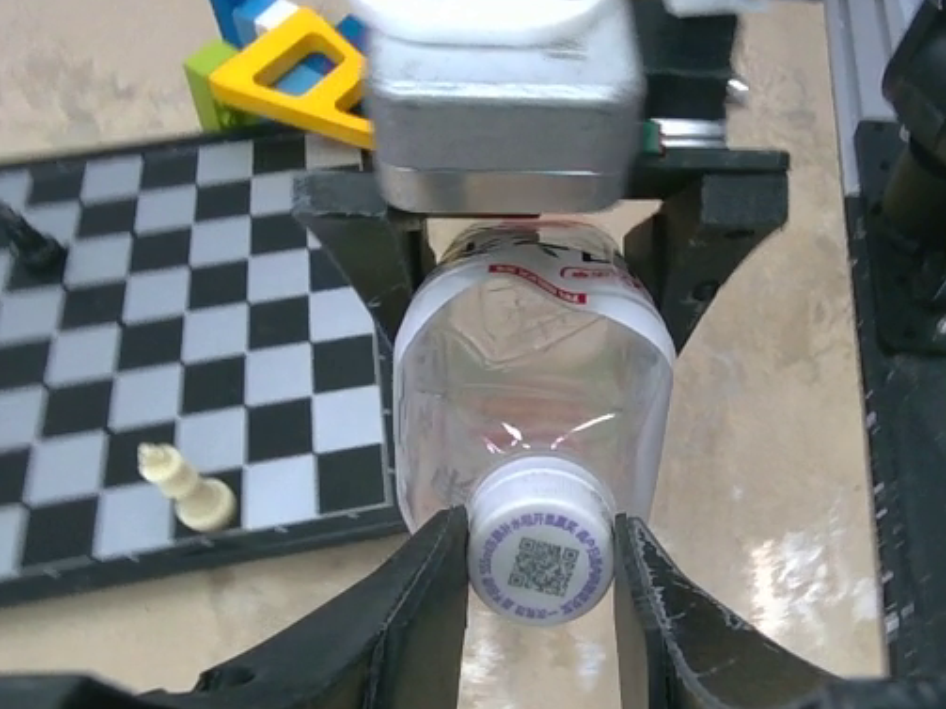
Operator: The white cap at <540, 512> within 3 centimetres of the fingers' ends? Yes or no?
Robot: Yes.
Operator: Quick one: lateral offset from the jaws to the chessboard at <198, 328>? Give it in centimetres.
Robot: Left 20.8 centimetres.
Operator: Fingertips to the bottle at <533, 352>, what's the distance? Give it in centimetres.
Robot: 4.8 centimetres.
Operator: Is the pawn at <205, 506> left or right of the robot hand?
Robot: Left.
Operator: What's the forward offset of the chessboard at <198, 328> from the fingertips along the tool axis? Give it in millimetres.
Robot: 233 millimetres.
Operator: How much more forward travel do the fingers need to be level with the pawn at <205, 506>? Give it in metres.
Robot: 0.118 metres.
